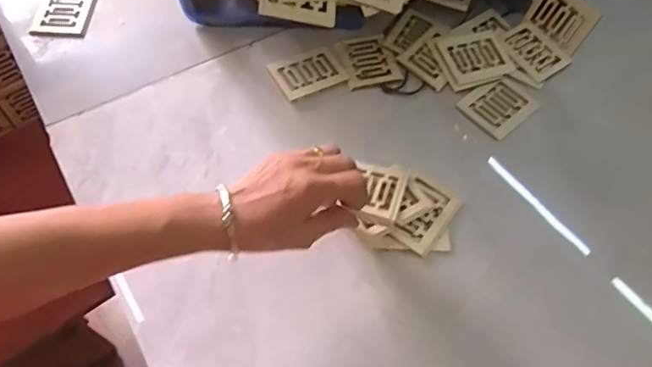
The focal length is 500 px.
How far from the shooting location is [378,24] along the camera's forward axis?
0.634 meters

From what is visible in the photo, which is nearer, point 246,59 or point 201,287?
point 201,287

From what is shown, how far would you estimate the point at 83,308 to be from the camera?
0.669m

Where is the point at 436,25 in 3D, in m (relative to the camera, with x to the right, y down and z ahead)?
(0.142, -0.202, 0.632)

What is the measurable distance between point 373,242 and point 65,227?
0.271 m

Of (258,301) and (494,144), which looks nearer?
(258,301)

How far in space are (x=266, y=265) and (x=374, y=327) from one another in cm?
11.6

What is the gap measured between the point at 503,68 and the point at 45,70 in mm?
540

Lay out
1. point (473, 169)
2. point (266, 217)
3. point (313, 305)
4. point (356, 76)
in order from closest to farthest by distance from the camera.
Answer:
point (266, 217)
point (313, 305)
point (473, 169)
point (356, 76)

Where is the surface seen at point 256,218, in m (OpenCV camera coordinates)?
(-0.050, 0.025, 0.357)

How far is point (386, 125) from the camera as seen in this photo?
1.845 ft

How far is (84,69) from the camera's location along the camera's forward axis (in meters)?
0.578

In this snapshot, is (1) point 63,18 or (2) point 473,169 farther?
(1) point 63,18

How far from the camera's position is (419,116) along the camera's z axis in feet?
1.872

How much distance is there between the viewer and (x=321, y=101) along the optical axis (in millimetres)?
569

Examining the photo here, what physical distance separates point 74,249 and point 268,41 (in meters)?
0.383

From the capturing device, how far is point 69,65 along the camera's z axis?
1.901 ft

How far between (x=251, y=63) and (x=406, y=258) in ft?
0.978

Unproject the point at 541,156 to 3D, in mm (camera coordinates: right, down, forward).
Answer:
(238, -30, 545)

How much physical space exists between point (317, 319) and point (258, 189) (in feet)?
0.488

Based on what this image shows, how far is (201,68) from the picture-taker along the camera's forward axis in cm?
59.2

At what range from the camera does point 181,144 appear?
53.5cm

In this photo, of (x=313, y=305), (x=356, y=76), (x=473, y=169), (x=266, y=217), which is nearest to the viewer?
(x=266, y=217)
